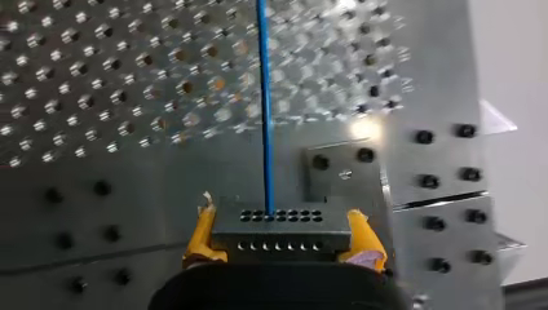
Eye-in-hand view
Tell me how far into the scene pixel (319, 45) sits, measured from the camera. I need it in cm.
Around 24.8 cm.
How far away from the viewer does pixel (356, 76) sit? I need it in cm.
Somewhere near 25.3 cm.
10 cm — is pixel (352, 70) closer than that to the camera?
nope
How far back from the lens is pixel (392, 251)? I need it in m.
Approximately 0.262 m.
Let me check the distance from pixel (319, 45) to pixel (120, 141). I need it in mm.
About 139 mm, straight-line.
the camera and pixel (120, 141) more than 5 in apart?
yep
